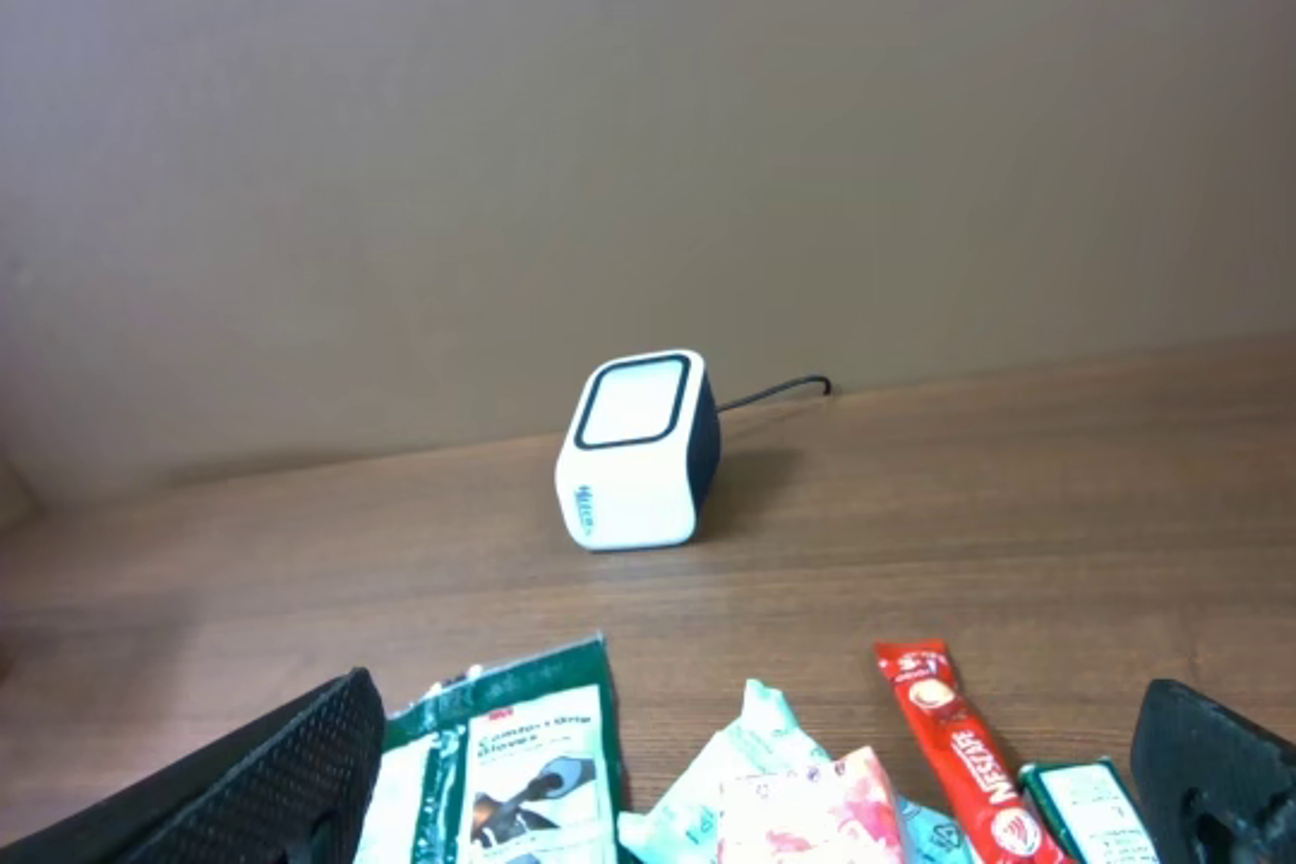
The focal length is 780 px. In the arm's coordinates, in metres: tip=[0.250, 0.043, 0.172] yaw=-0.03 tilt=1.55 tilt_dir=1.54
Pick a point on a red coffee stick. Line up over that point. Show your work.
Red coffee stick: pixel (939, 711)
Where the gripper would land: below the image
Offset right in the image ≈ 0.034 m
Offset up in the image ≈ 0.149 m
Image right, in the arm's axes = (cos(yaw), sin(yaw)) = (cos(-0.03), sin(-0.03)) = (1.000, -0.030)
Image up, in the arm's axes = (-sin(yaw), cos(yaw)) = (0.030, 1.000)
Move = offset right × image right + offset up × image up = 0.034 × (1.000, -0.030) + 0.149 × (0.030, 1.000) = (0.038, 0.148) m
Target = tip + move = (0.250, 0.043) + (0.038, 0.148) = (0.288, 0.191) m
Length of the move = √(0.038² + 0.148²) = 0.153 m
Lined up before moving (within 0.02 m)? 0.153 ≥ 0.02, so no
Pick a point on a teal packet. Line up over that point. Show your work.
Teal packet: pixel (502, 778)
Where the gripper would land: below the image
Offset right in the image ≈ -0.149 m
Offset up in the image ≈ 0.159 m
Image right, in the arm's axes = (cos(yaw), sin(yaw)) = (cos(-0.03), sin(-0.03)) = (1.000, -0.030)
Image up, in the arm's axes = (-sin(yaw), cos(yaw)) = (0.030, 1.000)
Move = offset right × image right + offset up × image up = -0.149 × (1.000, -0.030) + 0.159 × (0.030, 1.000) = (-0.144, 0.163) m
Target = tip + move = (0.250, 0.043) + (-0.144, 0.163) = (0.106, 0.206) m
Length of the move = √((-0.144)² + 0.163²) = 0.217 m
Lined up before moving (within 0.02 m)? 0.217 ≥ 0.02, so no
